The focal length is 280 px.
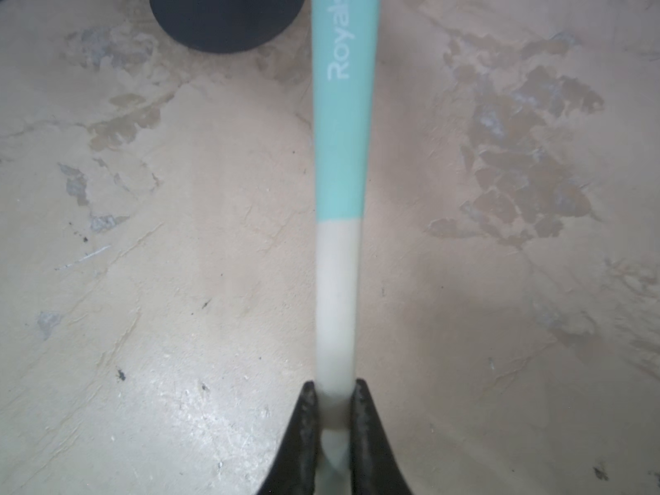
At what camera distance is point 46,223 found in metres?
0.207

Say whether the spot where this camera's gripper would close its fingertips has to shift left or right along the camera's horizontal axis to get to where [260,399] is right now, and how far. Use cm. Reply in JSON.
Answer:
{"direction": "left", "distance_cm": 4.6}

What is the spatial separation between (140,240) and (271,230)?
95 millimetres

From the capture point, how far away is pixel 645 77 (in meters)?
0.220

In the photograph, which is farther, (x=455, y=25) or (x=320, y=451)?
(x=455, y=25)

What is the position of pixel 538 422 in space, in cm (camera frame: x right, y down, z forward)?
(12.9, 10.0, 17.1)

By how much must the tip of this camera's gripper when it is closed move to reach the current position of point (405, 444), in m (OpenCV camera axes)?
(0.045, 0.062, 0.074)

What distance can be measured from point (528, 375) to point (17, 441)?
0.324 m

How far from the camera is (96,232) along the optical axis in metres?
0.204

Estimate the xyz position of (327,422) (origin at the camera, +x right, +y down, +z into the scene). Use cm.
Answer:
(-0.1, 5.1, 8.8)

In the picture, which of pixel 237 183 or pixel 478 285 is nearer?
pixel 478 285

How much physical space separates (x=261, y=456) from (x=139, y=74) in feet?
0.939

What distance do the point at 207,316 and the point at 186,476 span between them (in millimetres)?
88

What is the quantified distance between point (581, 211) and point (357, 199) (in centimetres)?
20.6

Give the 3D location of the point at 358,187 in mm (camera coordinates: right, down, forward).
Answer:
(9, -17, 86)

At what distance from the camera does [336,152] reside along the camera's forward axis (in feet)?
0.275

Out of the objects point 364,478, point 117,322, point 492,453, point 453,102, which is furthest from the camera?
point 453,102

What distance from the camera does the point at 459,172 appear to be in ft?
0.679

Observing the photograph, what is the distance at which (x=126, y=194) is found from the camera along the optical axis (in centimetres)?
21.0

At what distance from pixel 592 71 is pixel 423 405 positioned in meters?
0.279

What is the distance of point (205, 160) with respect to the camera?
0.214 meters

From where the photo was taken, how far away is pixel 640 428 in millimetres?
168

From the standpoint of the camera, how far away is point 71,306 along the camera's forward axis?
19.3 cm

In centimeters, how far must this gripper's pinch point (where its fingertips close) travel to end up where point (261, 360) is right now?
10.0

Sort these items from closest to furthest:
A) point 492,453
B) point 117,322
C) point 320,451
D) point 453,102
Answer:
1. point 320,451
2. point 492,453
3. point 117,322
4. point 453,102

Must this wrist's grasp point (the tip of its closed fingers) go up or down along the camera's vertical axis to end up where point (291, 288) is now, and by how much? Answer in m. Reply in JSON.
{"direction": "up", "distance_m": 0.024}

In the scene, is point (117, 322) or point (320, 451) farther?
point (117, 322)
